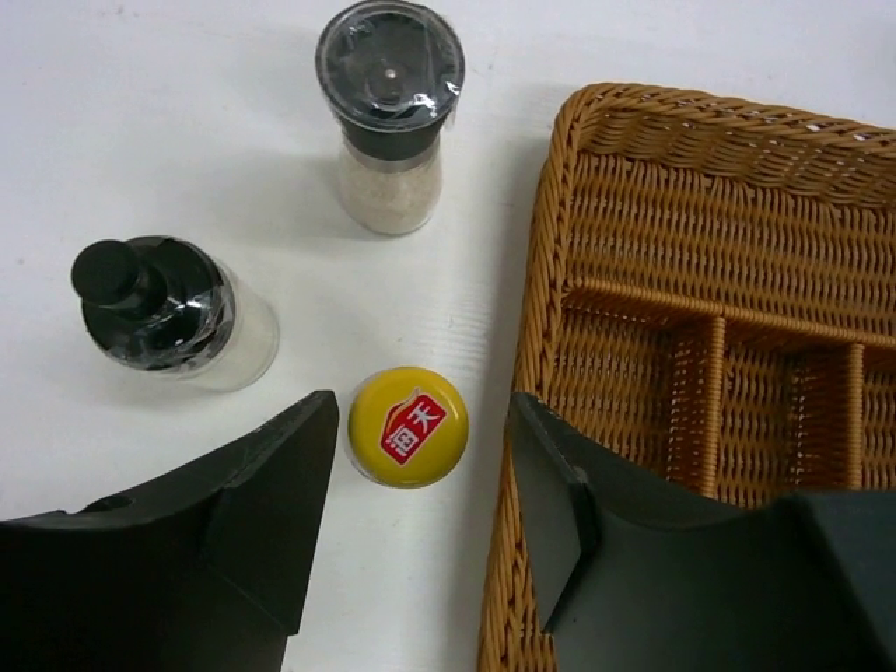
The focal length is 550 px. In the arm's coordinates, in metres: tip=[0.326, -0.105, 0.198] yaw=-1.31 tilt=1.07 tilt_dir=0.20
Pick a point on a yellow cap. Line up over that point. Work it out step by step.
Yellow cap: pixel (408, 426)
Where the gripper would land: (420, 404)
Error right in the picture ≈ -0.004 m
Error up in the picture ≈ -0.006 m
Picture right, in the arm's axes = (cos(yaw), sin(yaw)) = (cos(-1.31), sin(-1.31)) = (0.258, -0.966)
Picture up, in the arm's axes = (-sin(yaw), cos(yaw)) = (0.966, 0.258)
Move = error right × picture right + error up × picture up = -0.004 × (0.258, -0.966) + (-0.006) × (0.966, 0.258) = (-0.007, 0.002) m
Goal = tip + move = (0.326, -0.105) + (-0.007, 0.002) = (0.319, -0.103) m
Length of the move = √((-0.007)² + 0.002²) = 0.007 m
Already lined up (within 0.02 m)? 0.007 < 0.02, so yes
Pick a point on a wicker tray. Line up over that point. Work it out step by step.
Wicker tray: pixel (700, 280)
Where the gripper would land: (420, 404)
Error right in the picture ≈ 0.199 m
Error up in the picture ≈ 0.096 m
Picture right, in the arm's axes = (cos(yaw), sin(yaw)) = (cos(-1.31), sin(-1.31)) = (0.258, -0.966)
Picture up, in the arm's axes = (-sin(yaw), cos(yaw)) = (0.966, 0.258)
Move = error right × picture right + error up × picture up = 0.199 × (0.258, -0.966) + 0.096 × (0.966, 0.258) = (0.144, -0.167) m
Goal = tip + move = (0.326, -0.105) + (0.144, -0.167) = (0.470, -0.272) m
Length of the move = √(0.144² + (-0.167)²) = 0.221 m
Already lined up (within 0.02 m)? 0.221 ≥ 0.02, so no
